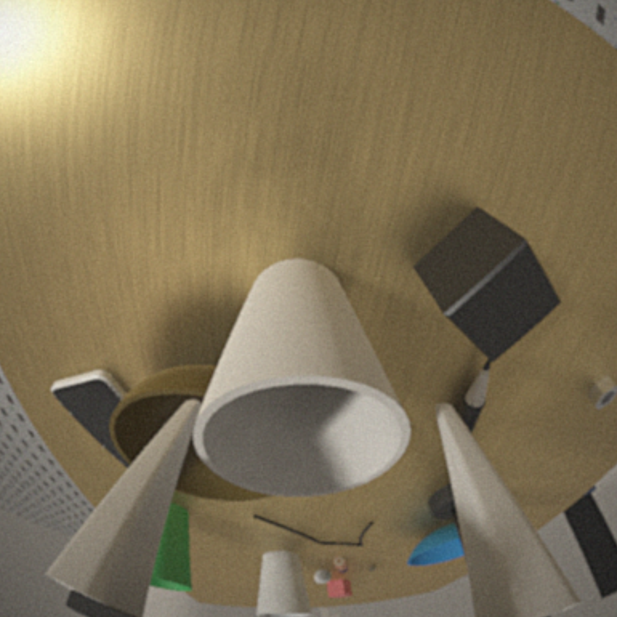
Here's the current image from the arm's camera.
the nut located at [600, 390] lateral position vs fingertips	Right 277 mm
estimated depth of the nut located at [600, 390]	267 mm
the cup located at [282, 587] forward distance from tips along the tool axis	35 mm
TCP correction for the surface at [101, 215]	Left 113 mm and up 69 mm
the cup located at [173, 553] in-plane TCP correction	Left 163 mm and down 253 mm
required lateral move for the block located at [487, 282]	Right
